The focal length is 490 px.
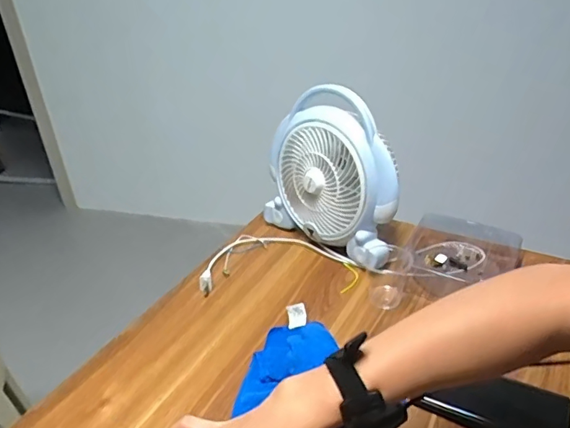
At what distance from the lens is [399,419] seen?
42.4 cm

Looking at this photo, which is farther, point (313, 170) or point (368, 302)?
point (313, 170)

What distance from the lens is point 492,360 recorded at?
1.236 ft

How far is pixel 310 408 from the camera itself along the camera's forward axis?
1.261ft

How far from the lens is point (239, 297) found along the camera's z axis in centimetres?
76.1

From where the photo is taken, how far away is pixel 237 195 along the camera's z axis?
7.050 feet

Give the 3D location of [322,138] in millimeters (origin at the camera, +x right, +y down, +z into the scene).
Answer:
(60, -118, 777)

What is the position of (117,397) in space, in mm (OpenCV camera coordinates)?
(-197, 218, 592)

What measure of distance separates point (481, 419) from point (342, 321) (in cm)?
22.8

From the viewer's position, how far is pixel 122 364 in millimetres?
633

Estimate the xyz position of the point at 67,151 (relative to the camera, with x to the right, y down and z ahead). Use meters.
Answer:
(-1.008, -0.289, 2.381)

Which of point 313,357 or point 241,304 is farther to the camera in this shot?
point 241,304

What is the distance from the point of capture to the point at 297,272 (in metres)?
0.798

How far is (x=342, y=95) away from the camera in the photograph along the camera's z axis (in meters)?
0.746

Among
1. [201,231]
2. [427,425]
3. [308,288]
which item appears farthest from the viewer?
[201,231]

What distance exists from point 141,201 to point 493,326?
2.224 m

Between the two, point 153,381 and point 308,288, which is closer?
point 153,381

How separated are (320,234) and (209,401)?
34.2 cm

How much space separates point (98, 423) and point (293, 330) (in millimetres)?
252

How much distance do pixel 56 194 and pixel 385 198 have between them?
2304 mm

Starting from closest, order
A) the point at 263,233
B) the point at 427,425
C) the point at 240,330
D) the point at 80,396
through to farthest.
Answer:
the point at 427,425
the point at 80,396
the point at 240,330
the point at 263,233

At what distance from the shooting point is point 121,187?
2382 millimetres

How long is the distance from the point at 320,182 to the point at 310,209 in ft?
0.195
